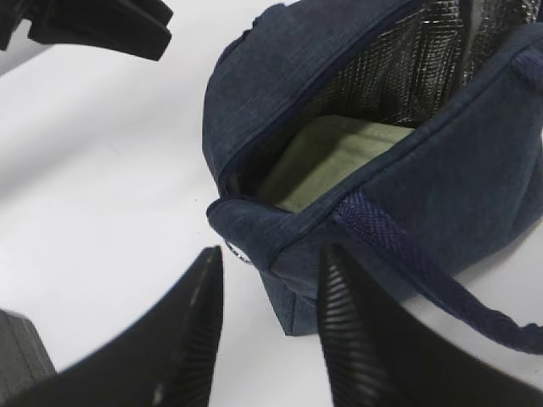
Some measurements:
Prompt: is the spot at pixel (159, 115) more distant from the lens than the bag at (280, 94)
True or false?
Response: true

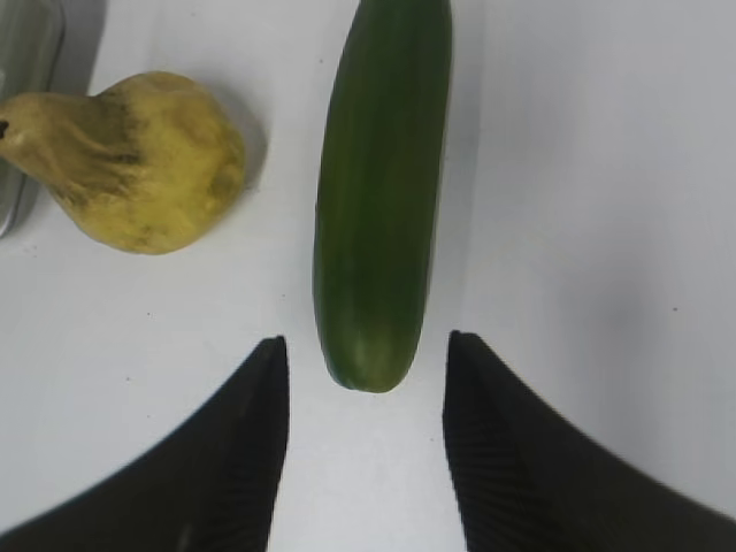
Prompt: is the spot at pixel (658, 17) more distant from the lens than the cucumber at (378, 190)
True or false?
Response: true

